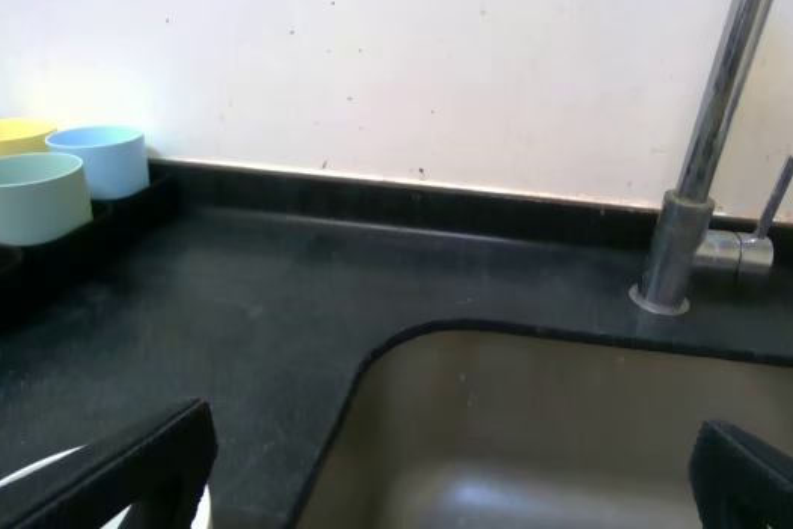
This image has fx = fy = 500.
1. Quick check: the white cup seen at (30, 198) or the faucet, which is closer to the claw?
faucet
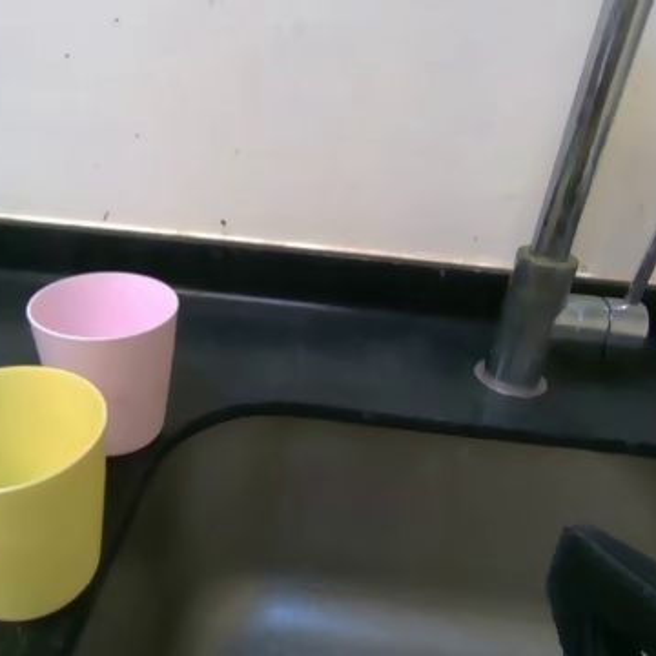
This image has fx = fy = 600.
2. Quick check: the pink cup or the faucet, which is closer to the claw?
pink cup
